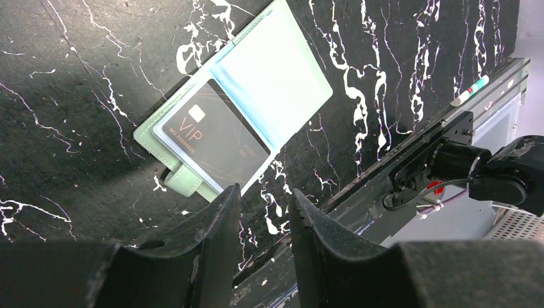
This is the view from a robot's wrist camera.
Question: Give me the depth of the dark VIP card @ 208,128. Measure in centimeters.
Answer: ~21.1 centimeters

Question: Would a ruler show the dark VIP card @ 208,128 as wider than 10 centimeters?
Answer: no

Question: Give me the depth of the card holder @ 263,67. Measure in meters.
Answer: ~0.224 meters

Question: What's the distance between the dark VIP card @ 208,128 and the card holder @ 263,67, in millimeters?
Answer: ~66 millimeters

